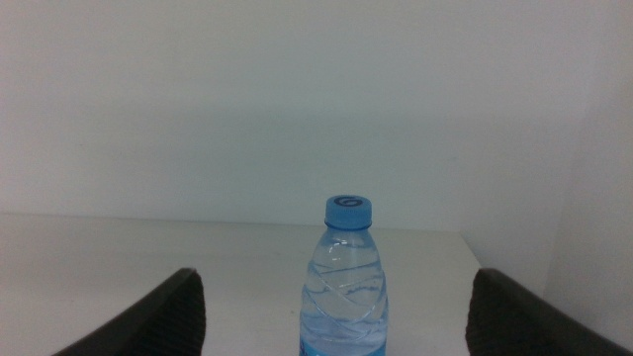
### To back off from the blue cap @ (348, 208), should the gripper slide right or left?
left

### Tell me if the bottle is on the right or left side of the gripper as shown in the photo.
right

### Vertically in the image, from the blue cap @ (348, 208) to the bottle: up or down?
down

